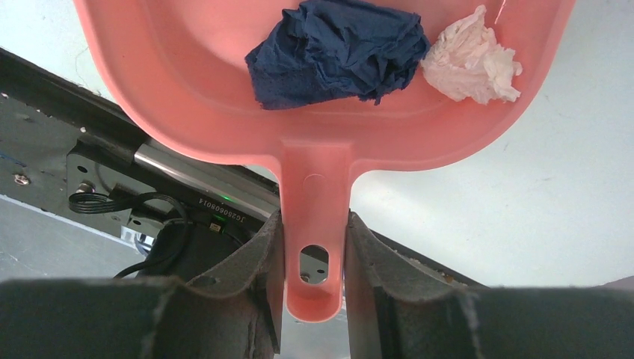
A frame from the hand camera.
Comparing how far pixel (213, 262) and the salmon-pink dustpan at (187, 83) are from the camera, the farther is pixel (213, 262).
Comparing how far the dark blue scrap at (336, 48) and pixel (599, 121) are from the camera, the farther is pixel (599, 121).
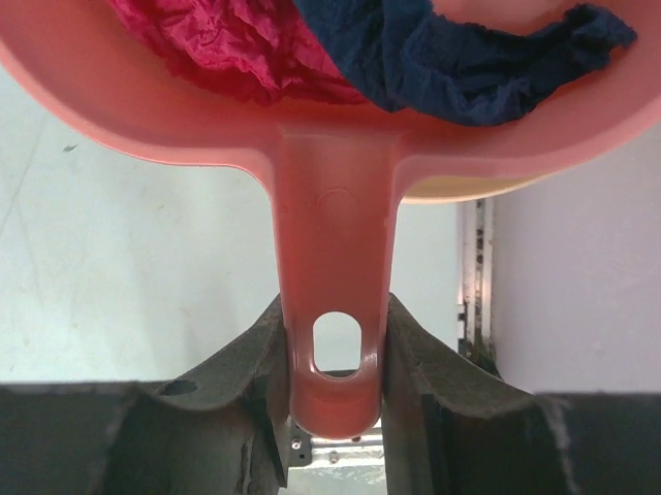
Comparing how far the dark blue scrap at (439, 51) and pixel (594, 198) are from the camera, the farther is pixel (594, 198).
Comparing how far the red scrap at (222, 41) and pixel (22, 92) are from the camera, the farther is pixel (22, 92).
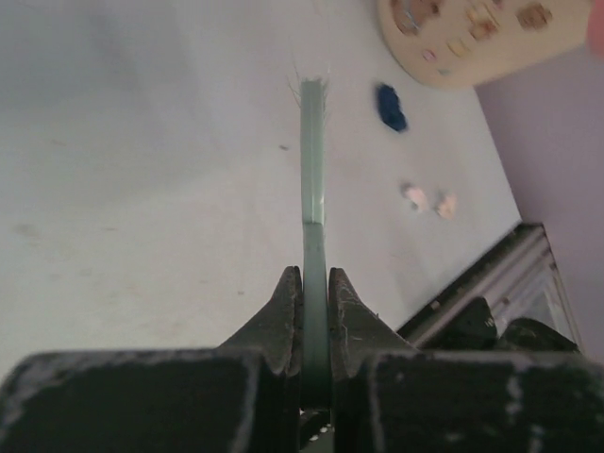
Comparing how far pixel (275, 131) and pixel (534, 186) are from the camera, the farther is pixel (534, 186).
Comparing how far pixel (177, 204) and pixel (436, 133) are from the camera, the farther is pixel (436, 133).
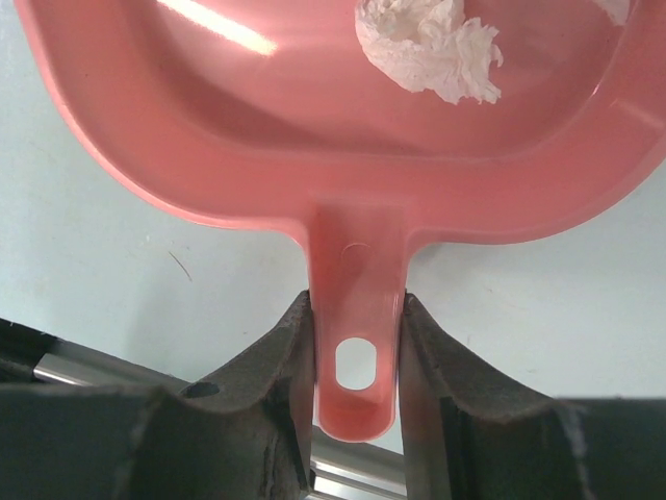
Comparing how far pixel (39, 321) and the white scrap at (429, 47) are from the camera, the farther is pixel (39, 321).
Comparing how far pixel (5, 252) and pixel (173, 66) are from the camera, the farther is pixel (5, 252).
